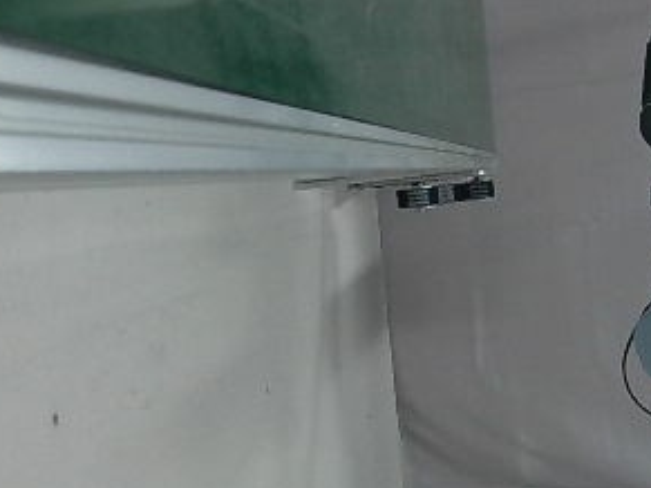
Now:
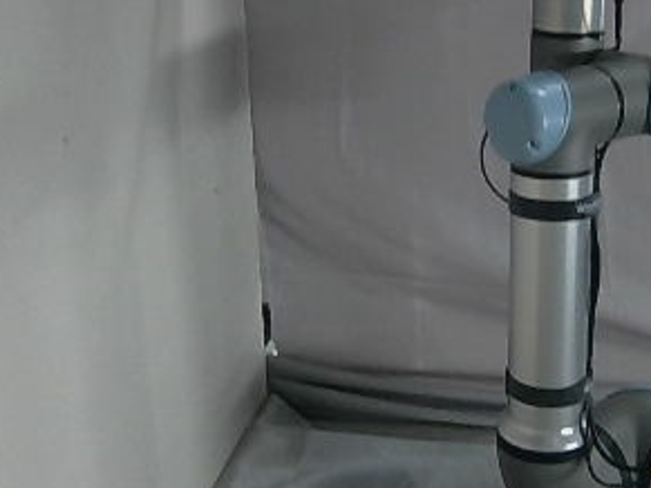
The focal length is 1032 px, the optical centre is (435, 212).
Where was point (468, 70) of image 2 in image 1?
[592, 285]
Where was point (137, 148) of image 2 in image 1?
[314, 388]
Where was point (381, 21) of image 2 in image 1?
[508, 245]
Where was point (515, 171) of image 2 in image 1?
out of view
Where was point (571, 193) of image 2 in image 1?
out of view
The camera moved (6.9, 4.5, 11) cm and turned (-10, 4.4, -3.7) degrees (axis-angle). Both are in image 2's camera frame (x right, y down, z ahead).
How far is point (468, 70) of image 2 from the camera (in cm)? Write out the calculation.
In image 1: (592, 285)
Lens distortion: small
Corrected for the turn = (592, 285) rotated by (10, -4.4, 3.7) degrees = (513, 112)
Shift in x = 513 − 468 = 45 px
Pixels from centre = 513 − 435 = 78 px
Depth = (focal length × move right − pixels from centre × move ahead) / shift = (1032 × 6.9 − 78 × 11) / 45 = (7120.8 − 858) / 45 = 6262.8 / 45 = 139.2 cm
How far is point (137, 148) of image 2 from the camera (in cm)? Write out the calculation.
In image 1: (314, 388)
Lens distortion: small
Corrected for the turn = (314, 388) rotated by (10, -4.4, 3.7) degrees = (230, 197)
Shift in x = 230 − 137 = 93 px
Pixels from centre = 230 − 435 = -205 px
Depth = (focal length × move right − pixels from centre × move ahead) / shift = (1032 × 6.9 − (-205) × 11) / 93 = (7120.8 − (-2255)) / 93 = 9375.8 / 93 = 100.8 cm
